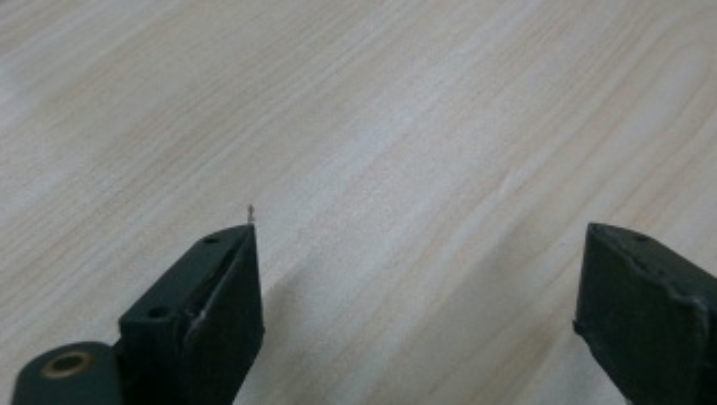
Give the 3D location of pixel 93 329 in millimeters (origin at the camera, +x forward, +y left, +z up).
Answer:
(112, 61, -30)

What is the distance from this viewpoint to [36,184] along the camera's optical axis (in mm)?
127

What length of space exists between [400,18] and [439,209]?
0.064 meters

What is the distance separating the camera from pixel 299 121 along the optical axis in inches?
5.28

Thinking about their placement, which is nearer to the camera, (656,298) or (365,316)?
(656,298)

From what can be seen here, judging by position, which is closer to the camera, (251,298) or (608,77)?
(251,298)

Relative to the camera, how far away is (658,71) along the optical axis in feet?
0.460

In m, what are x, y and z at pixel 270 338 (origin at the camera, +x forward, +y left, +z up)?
(0.111, 0.020, -0.032)

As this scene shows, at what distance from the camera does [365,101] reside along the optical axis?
0.448 feet

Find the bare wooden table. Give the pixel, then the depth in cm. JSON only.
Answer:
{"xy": [413, 97], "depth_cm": 13.7}

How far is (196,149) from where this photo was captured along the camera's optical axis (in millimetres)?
131

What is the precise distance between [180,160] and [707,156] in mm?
145

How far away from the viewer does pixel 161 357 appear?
65 millimetres

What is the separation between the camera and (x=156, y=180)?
0.418ft

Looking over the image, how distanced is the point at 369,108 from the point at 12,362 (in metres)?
0.106

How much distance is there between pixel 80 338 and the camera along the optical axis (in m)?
0.112

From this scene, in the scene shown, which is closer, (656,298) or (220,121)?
(656,298)

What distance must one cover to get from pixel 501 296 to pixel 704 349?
0.185 feet
